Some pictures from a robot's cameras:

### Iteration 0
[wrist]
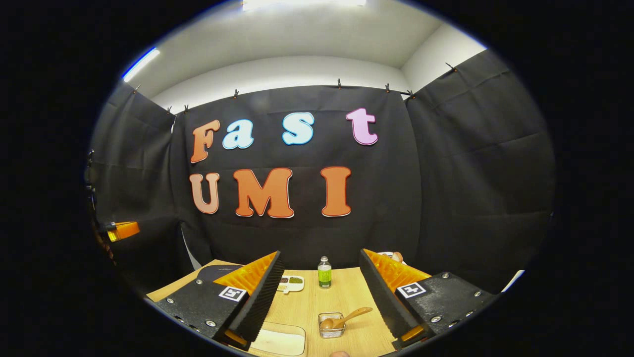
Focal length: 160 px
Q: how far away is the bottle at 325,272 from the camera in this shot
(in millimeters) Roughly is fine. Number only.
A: 599
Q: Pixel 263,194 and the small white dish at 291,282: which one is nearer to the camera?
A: small white dish at 291,282
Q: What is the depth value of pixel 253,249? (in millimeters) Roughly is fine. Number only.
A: 866

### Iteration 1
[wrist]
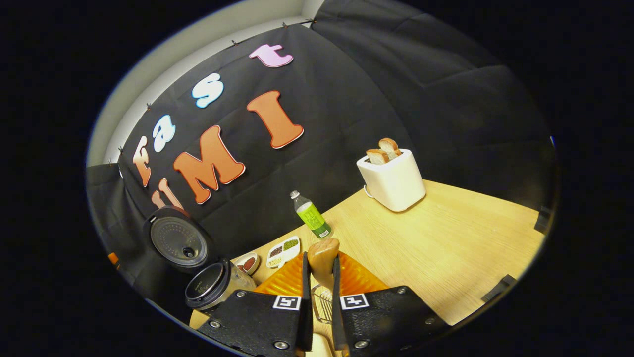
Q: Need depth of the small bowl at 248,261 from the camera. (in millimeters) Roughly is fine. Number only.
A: 578
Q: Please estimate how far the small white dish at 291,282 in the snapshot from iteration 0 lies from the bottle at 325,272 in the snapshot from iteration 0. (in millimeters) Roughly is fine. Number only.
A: 216
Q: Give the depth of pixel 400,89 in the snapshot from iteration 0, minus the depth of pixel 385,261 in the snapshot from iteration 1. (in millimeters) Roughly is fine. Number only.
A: 701
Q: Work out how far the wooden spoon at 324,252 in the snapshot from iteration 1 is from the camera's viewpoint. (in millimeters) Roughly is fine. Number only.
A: 117
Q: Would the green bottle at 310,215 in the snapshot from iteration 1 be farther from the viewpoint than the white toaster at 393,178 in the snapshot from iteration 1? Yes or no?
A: Yes.
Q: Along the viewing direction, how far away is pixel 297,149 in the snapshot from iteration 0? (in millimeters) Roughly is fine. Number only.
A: 883
